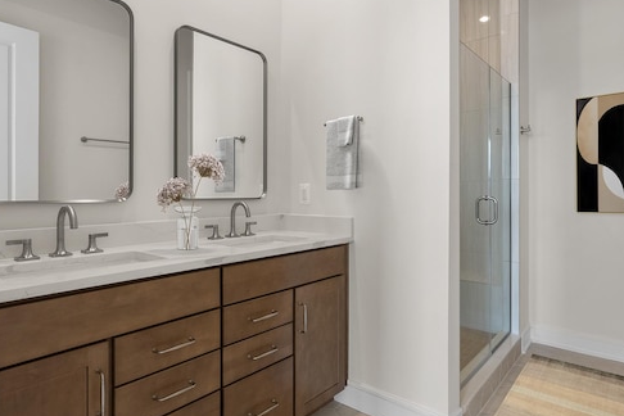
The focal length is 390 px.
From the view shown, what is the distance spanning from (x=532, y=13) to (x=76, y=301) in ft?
11.6

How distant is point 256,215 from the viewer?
2.39 m

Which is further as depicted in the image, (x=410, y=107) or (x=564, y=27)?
(x=564, y=27)

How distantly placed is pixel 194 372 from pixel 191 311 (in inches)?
8.6

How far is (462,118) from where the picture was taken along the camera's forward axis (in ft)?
6.63

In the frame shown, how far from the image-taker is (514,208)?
9.16 ft

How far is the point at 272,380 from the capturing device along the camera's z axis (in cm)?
174

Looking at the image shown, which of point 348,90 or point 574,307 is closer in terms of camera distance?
point 348,90

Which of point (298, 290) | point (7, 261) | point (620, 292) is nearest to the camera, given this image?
point (7, 261)

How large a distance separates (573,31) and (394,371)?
2.76m

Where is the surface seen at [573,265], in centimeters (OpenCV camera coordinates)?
(197, 43, 286)

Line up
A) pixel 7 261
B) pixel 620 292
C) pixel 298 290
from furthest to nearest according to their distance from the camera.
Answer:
pixel 620 292
pixel 298 290
pixel 7 261

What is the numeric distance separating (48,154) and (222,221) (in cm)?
86

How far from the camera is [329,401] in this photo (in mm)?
2117

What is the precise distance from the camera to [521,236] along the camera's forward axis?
284 cm

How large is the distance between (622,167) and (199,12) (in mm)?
2912

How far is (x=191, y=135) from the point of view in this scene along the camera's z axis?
203 cm

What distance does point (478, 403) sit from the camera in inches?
81.5

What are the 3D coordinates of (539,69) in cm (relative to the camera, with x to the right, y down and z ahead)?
(180, -109, 294)

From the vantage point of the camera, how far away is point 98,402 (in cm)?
119

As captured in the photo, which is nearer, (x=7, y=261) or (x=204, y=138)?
(x=7, y=261)

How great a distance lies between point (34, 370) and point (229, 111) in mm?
1526

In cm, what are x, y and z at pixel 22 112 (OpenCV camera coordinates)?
(-107, -36, 152)
